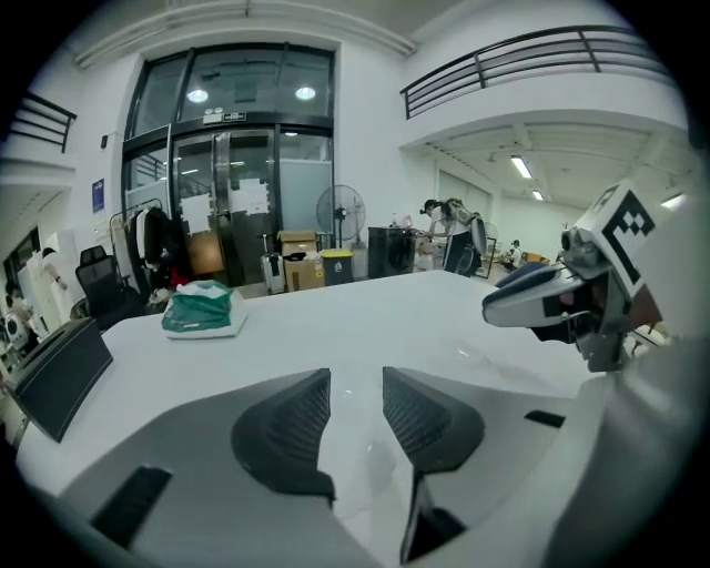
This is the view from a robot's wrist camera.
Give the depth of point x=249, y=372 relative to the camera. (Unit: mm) 193
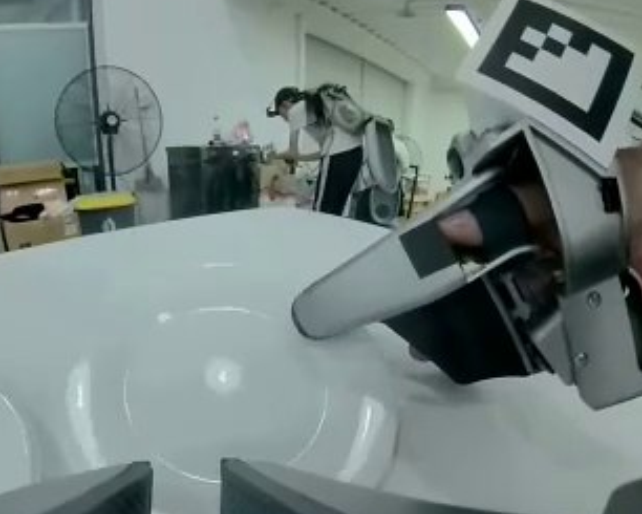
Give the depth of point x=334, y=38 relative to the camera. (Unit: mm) 4045
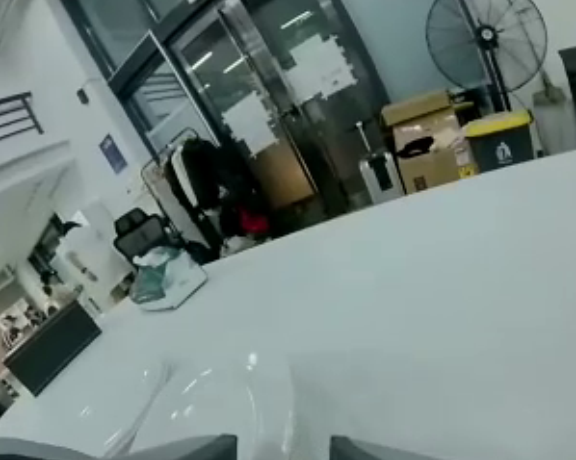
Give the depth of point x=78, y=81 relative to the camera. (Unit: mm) 3090
